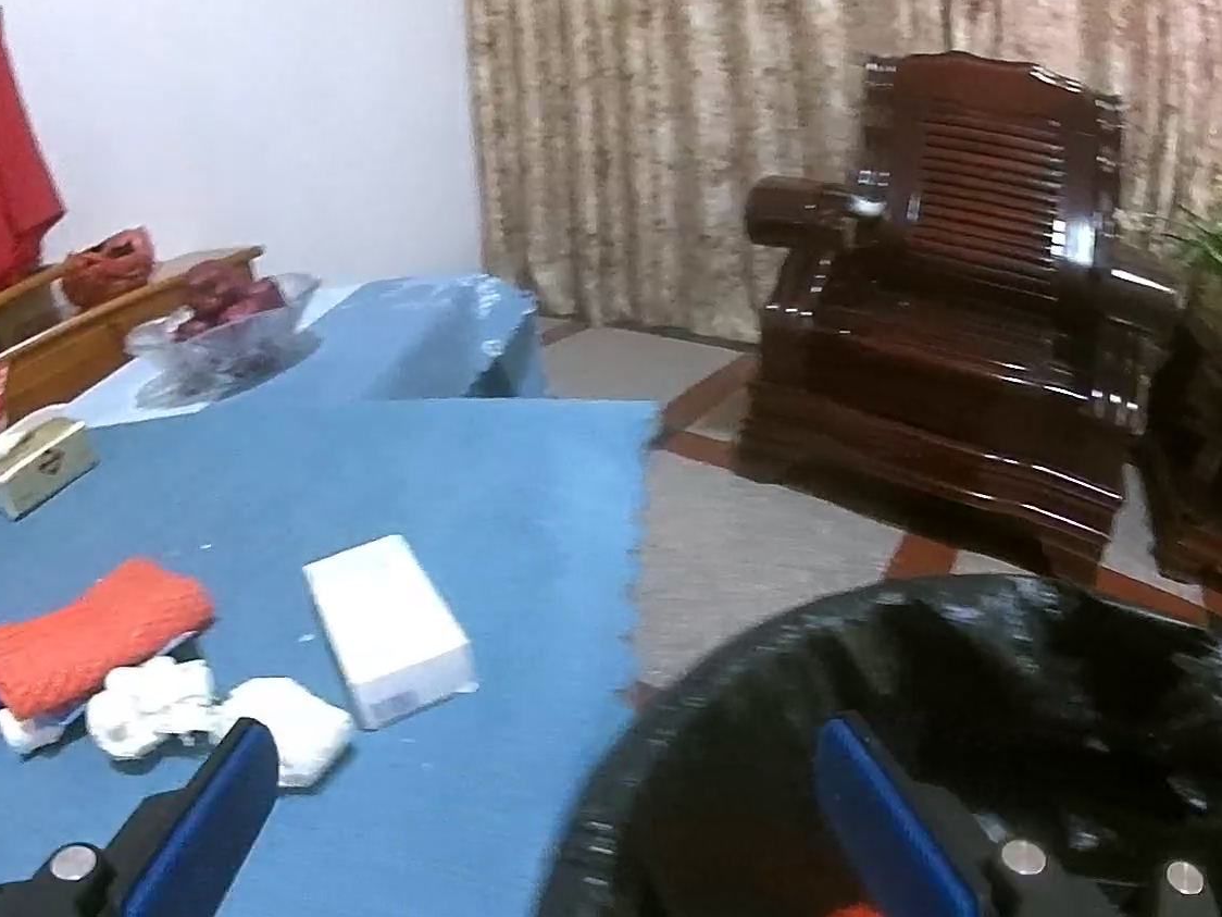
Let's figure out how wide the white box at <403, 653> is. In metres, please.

0.058 m

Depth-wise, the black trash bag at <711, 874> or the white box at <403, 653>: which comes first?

The black trash bag

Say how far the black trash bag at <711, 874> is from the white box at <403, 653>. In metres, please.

0.167 m

